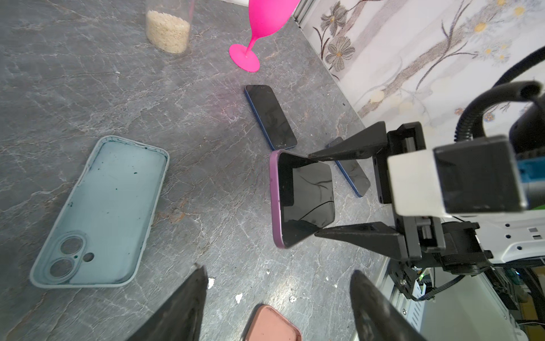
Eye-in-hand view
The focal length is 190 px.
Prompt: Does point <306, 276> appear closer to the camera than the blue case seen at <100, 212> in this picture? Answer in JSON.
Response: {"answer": false}

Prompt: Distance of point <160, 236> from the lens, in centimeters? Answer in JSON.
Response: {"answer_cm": 22.3}

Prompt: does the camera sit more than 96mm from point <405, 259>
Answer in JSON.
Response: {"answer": true}

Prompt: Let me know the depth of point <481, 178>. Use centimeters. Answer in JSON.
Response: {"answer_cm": 8.1}

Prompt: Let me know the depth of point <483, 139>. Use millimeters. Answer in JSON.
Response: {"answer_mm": 84}

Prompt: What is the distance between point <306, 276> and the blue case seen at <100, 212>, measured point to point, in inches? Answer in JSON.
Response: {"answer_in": 11.1}

